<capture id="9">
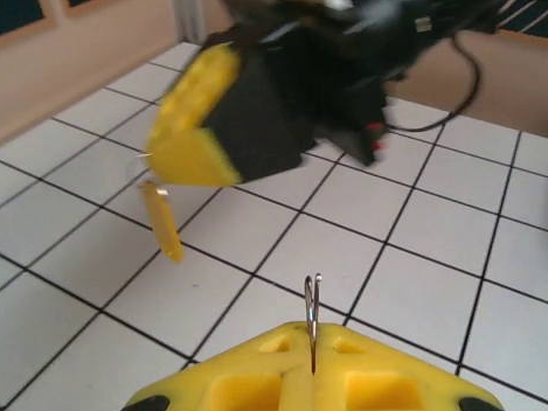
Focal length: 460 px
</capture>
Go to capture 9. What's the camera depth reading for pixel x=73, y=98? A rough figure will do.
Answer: 72 cm
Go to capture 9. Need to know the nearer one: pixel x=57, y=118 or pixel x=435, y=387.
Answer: pixel x=435, y=387
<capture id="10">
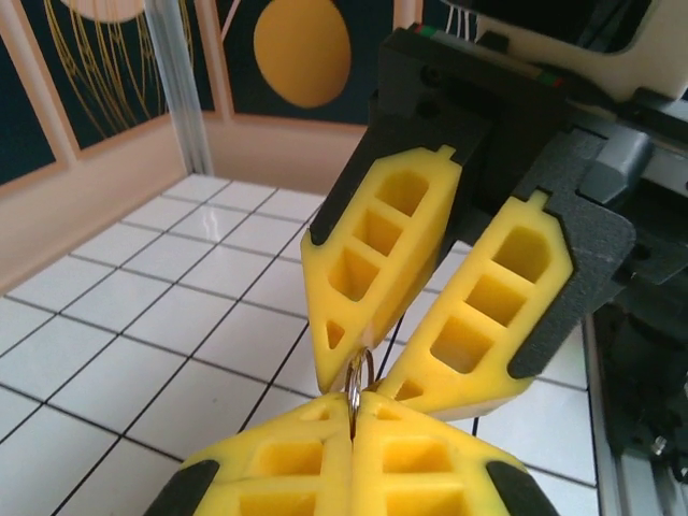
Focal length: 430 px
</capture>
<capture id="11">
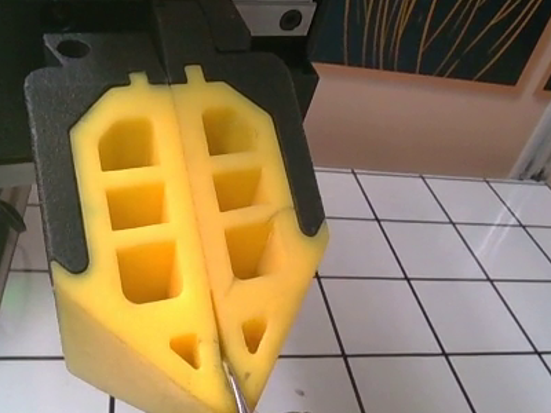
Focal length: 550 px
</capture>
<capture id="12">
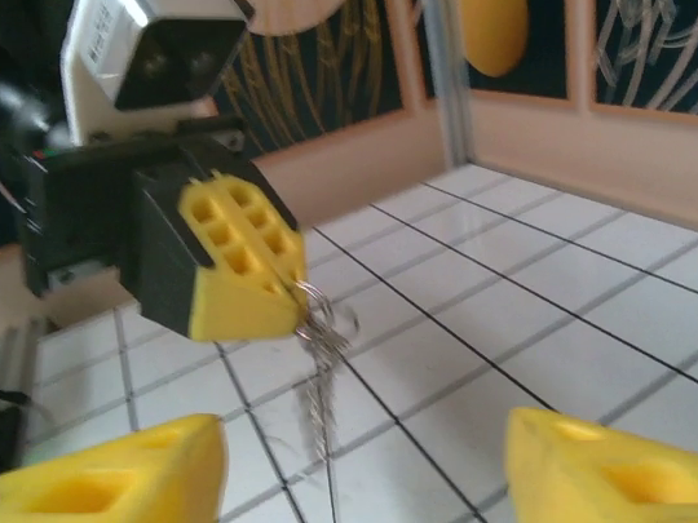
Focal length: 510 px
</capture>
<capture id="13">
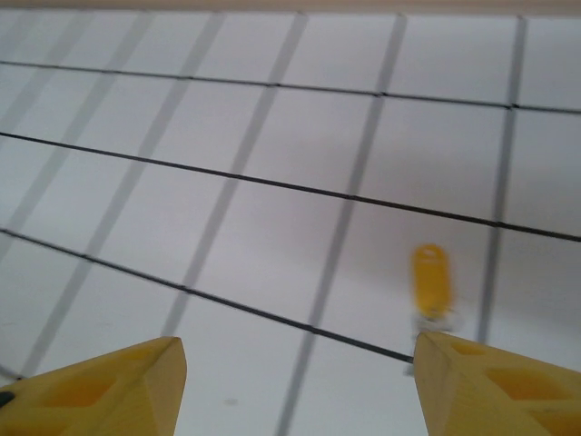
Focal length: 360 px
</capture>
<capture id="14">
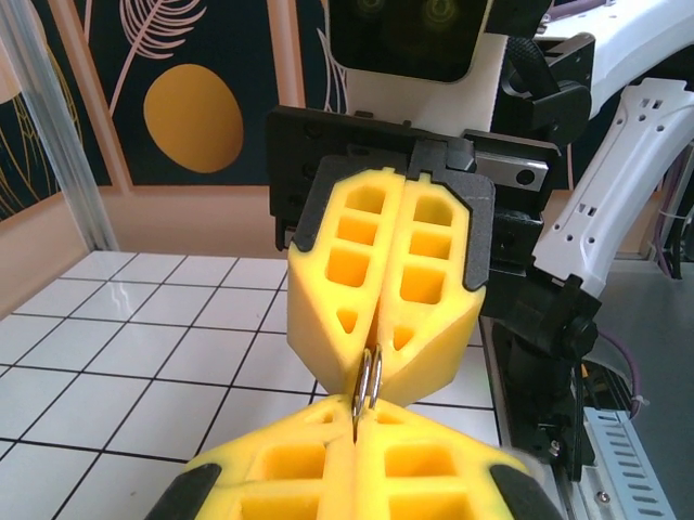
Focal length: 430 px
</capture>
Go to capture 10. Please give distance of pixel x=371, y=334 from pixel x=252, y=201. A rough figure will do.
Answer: 68 cm
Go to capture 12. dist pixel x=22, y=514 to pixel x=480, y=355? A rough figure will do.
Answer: 43 cm
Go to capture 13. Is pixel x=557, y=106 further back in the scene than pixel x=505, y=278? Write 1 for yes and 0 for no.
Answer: 1
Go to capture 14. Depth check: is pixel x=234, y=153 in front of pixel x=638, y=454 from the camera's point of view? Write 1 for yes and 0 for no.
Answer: 0
